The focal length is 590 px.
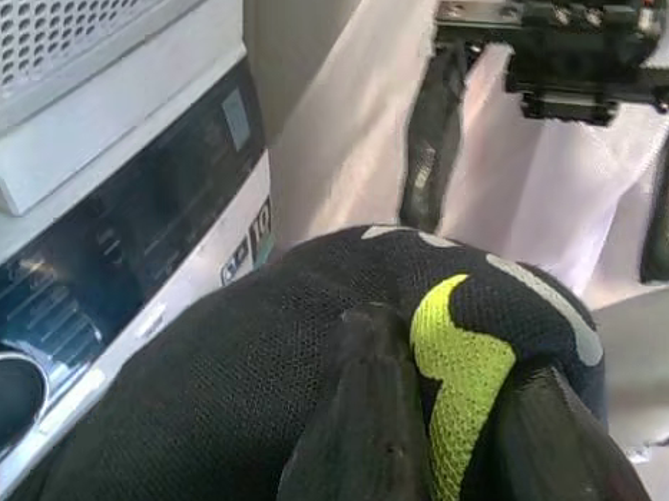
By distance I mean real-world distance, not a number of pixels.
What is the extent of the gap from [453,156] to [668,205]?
0.231 ft

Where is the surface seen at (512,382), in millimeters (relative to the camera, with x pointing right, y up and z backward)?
(21, -16, -67)

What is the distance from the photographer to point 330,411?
6.8 cm

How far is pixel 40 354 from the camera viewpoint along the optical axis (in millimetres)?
306

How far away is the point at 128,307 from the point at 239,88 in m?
0.172

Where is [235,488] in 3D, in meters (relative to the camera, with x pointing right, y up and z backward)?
(-0.016, -0.038, -0.092)

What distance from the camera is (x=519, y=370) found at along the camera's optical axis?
68 millimetres

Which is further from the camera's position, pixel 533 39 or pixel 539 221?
pixel 539 221

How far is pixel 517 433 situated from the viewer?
6.1cm

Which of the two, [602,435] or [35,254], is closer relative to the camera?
[602,435]

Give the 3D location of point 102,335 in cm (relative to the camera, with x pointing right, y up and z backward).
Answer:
(-13.3, -4.9, -34.2)

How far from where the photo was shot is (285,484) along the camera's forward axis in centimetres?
6.9

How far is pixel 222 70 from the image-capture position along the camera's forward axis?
1.313ft

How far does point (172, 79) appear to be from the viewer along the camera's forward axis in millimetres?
348

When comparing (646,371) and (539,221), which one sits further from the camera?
(539,221)

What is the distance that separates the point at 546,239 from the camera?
1.513ft

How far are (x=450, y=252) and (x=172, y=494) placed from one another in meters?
0.061

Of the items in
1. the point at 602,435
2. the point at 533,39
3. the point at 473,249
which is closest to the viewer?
the point at 602,435

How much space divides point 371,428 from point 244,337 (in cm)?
5.1

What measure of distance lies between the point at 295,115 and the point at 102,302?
25.0 centimetres

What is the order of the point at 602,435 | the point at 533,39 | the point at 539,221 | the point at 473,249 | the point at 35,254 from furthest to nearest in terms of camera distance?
the point at 539,221
the point at 35,254
the point at 533,39
the point at 473,249
the point at 602,435

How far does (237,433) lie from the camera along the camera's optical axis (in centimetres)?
9.6
